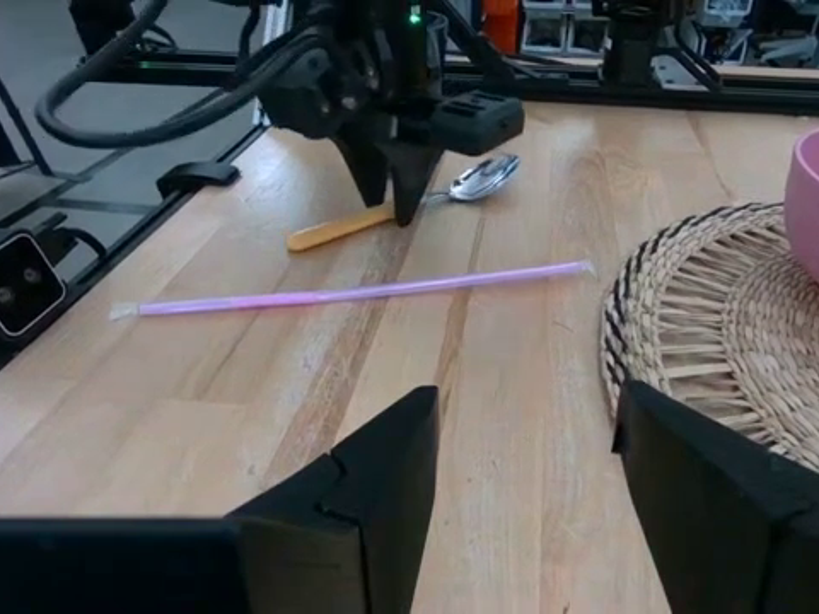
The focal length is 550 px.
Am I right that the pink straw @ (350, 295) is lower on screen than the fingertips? no
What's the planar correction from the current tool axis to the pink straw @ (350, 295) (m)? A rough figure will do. 0.08 metres left, 0.05 metres down
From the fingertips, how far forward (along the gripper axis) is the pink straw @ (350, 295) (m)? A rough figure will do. 0.22 metres
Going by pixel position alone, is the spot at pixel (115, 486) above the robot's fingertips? no
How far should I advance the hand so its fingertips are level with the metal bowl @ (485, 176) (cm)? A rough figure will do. 34 centimetres
